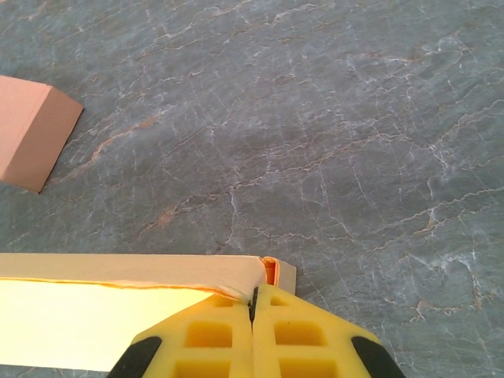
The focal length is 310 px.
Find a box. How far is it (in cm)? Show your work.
Pixel: (39, 116)
Edges: (12, 183), (44, 84)
Apparent size = √((44 - 12)² + (183 - 84)²) = 104 px
Actual size ≈ 10.0 cm
Depth = focal length × actual size / apparent size = 310 × 10.0 / 104 = 29.8 cm
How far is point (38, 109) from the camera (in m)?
0.288
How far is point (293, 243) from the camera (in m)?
0.215
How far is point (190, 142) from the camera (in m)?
0.272
